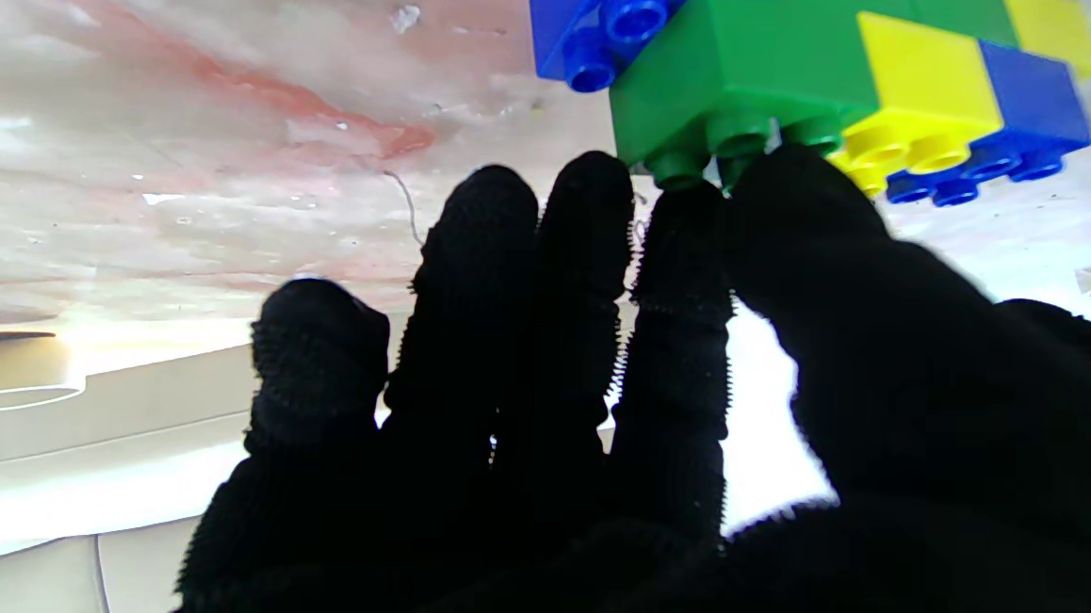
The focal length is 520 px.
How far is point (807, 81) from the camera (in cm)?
8.4
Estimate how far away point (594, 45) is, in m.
0.097
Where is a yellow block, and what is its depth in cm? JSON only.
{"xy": [937, 115], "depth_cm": 8.8}
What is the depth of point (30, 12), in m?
0.098
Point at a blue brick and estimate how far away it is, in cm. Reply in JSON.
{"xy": [1047, 126], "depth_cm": 9.8}
